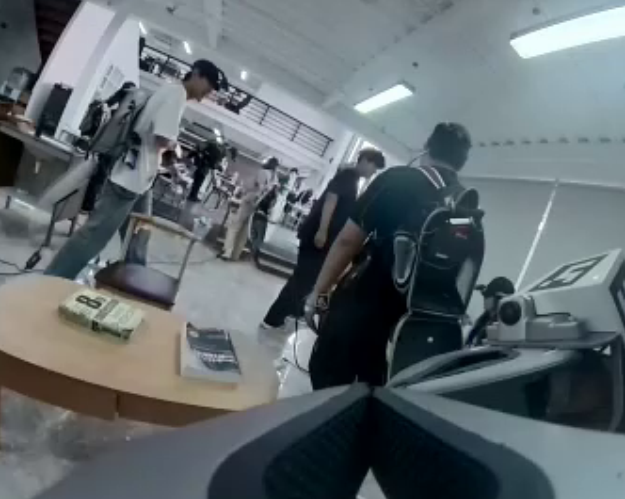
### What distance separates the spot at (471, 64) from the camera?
207.4 cm.

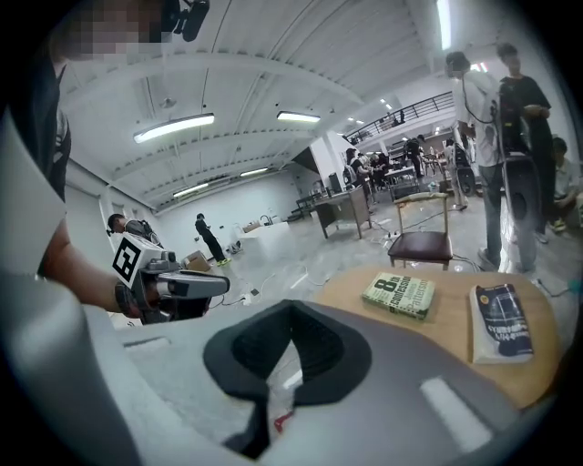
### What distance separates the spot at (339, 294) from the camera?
60.9 cm.

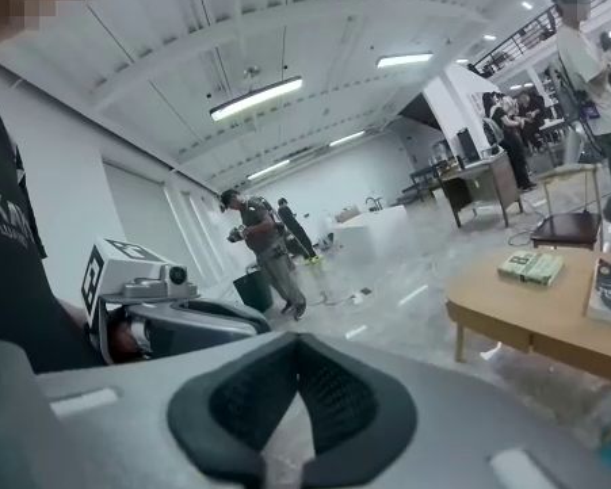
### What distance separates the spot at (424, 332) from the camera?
127.7 cm.

